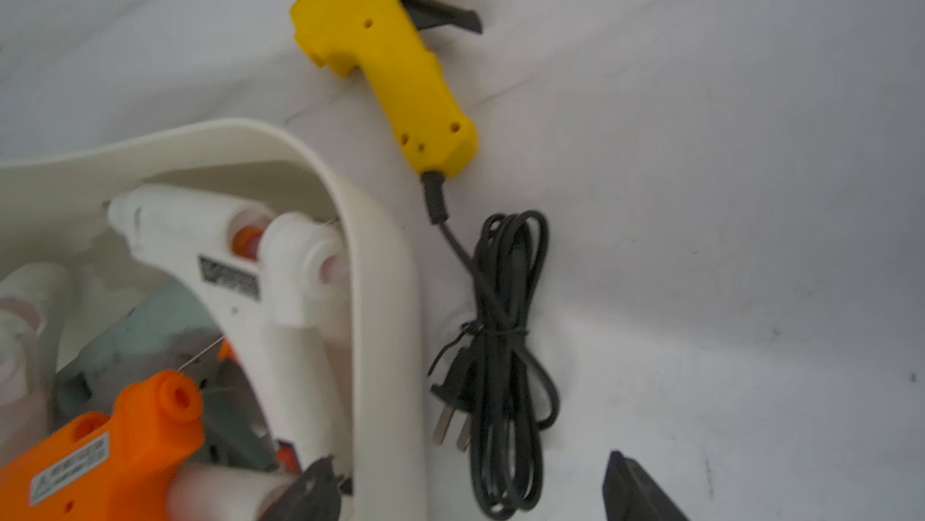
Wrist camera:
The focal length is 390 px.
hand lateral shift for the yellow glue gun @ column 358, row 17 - 5.4 centimeters left
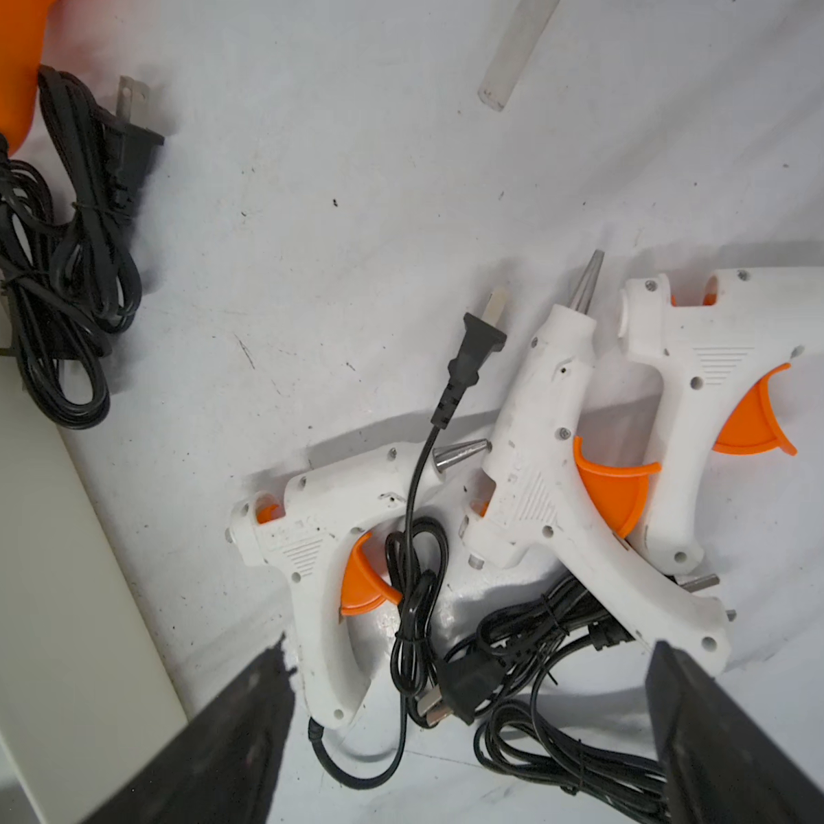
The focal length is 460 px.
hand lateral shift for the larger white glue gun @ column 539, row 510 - 2.4 centimeters right
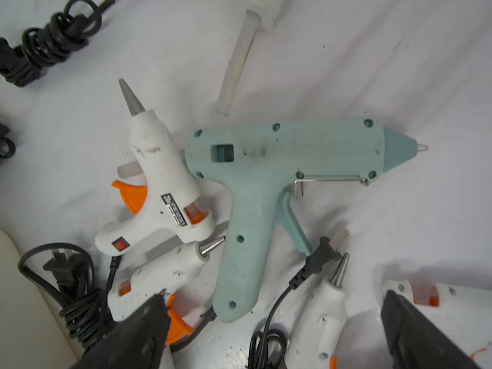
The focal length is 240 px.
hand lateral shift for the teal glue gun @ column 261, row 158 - 1.3 centimeters left
